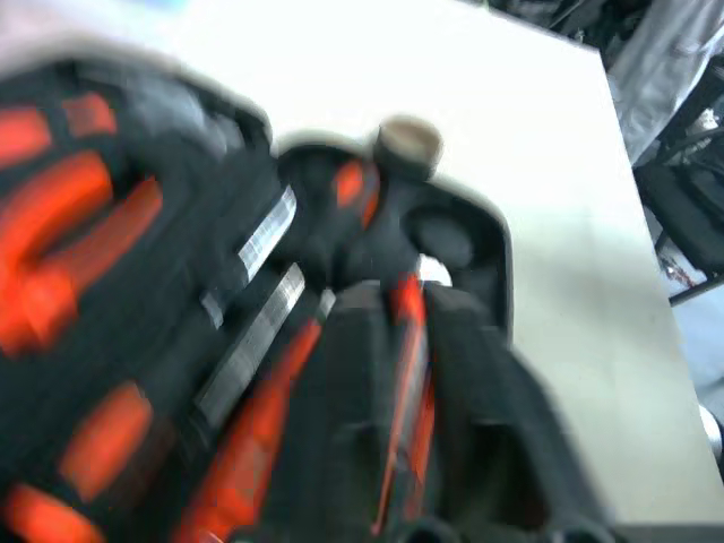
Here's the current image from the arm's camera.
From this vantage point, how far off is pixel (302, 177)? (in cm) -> 25.2
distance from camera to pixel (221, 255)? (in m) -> 0.189
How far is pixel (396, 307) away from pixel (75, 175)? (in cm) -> 17.0
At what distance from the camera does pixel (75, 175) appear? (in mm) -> 187
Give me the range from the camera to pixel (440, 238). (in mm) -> 252
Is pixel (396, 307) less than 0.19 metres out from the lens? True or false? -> True.
